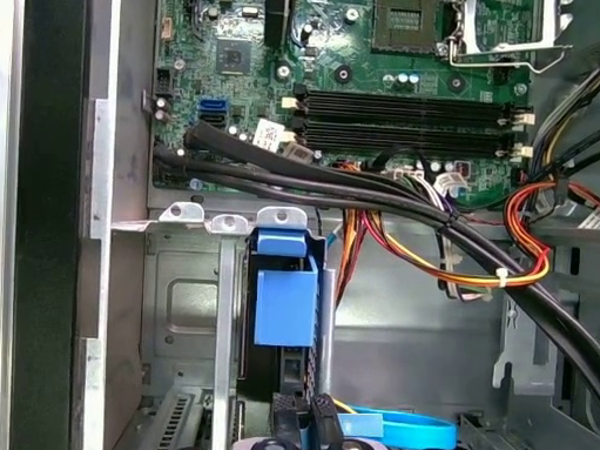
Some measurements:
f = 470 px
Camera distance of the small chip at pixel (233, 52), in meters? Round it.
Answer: Around 0.29 meters.
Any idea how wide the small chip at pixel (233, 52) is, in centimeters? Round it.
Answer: Probably around 2 centimeters.
